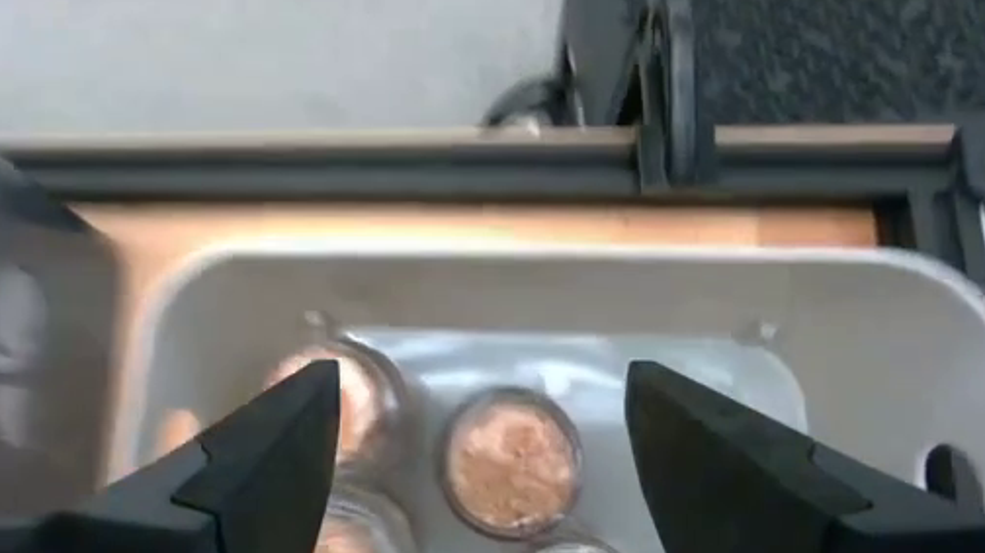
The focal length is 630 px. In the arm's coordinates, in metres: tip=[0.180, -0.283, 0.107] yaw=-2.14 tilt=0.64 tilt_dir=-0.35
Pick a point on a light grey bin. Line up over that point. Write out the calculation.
Light grey bin: at (886, 340)
Going straight down, the gripper lands at: (498, 400)
Offset right in the picture ≈ 0.099 m
Offset up in the picture ≈ 0.015 m
Picture right, in the arm's axes = (cos(yaw), sin(yaw)) = (cos(-2.14), sin(-2.14)) = (-0.539, -0.842)
Picture up, in the arm's axes = (-sin(yaw), cos(yaw)) = (0.842, -0.539)
Move = offset right × picture right + offset up × picture up = 0.099 × (-0.539, -0.842) + 0.015 × (0.842, -0.539) = (-0.041, -0.091) m
Target = tip + move = (0.180, -0.283) + (-0.041, -0.091) = (0.139, -0.374) m
Length of the move = √((-0.041)² + (-0.091)²) = 0.100 m
Lined up before the move (within 0.02 m)? 0.100 ≥ 0.02, so no
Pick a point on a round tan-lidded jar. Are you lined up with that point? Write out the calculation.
Round tan-lidded jar: at (513, 450)
Going straight down, the gripper lands at: (498, 400)
Offset right in the picture ≈ 0.003 m
Offset up in the picture ≈ -0.012 m
Picture right, in the arm's axes = (cos(yaw), sin(yaw)) = (cos(-2.14), sin(-2.14)) = (-0.539, -0.842)
Picture up, in the arm's axes = (-sin(yaw), cos(yaw)) = (0.842, -0.539)
Move = offset right × picture right + offset up × picture up = 0.003 × (-0.539, -0.842) + (-0.012) × (0.842, -0.539) = (-0.012, 0.004) m
Target = tip + move = (0.180, -0.283) + (-0.012, 0.004) = (0.168, -0.279) m
Length of the move = √((-0.012)² + 0.004²) = 0.013 m
Lined up (within 0.02 m)? 0.013 < 0.02, so yes
